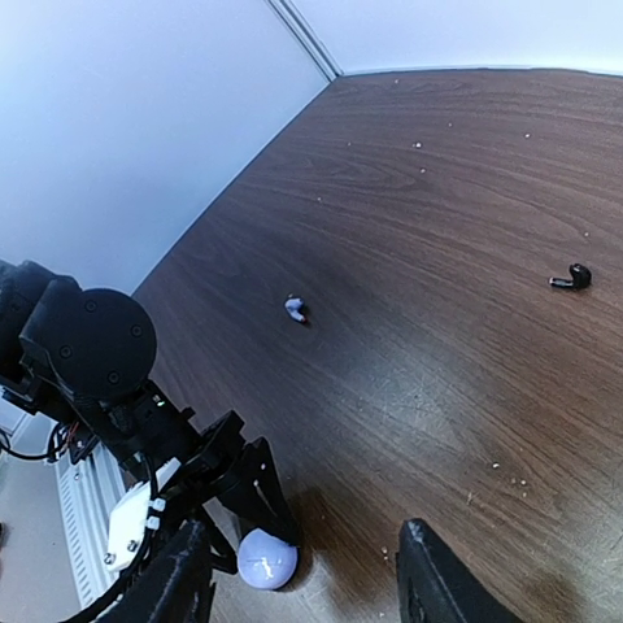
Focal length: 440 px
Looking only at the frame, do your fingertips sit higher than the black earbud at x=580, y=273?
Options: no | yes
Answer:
no
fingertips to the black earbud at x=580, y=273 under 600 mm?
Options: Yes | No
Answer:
Yes
